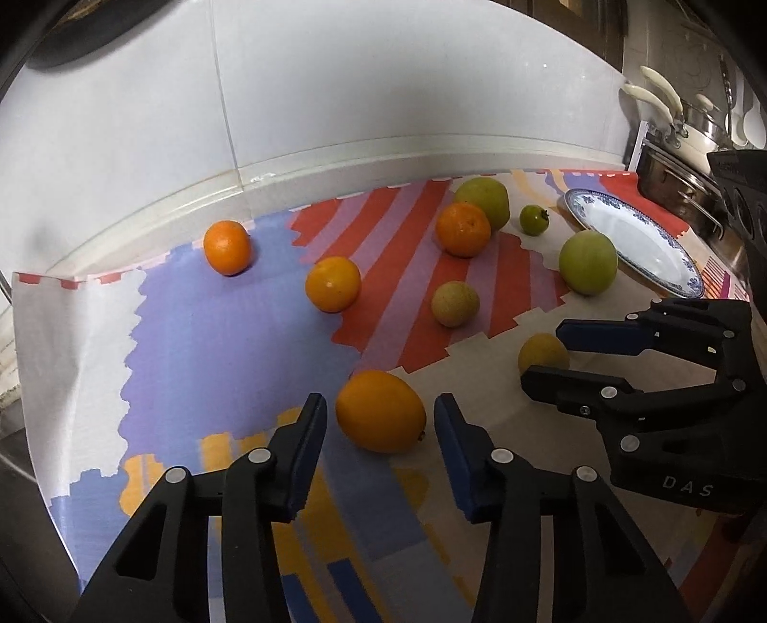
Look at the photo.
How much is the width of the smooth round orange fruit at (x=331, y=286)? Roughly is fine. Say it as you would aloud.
Thirty-three millimetres.
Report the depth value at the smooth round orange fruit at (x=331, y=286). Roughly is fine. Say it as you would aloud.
One hundred sixty millimetres.
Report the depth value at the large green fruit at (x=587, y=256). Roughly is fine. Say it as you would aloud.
One hundred sixty-five millimetres.
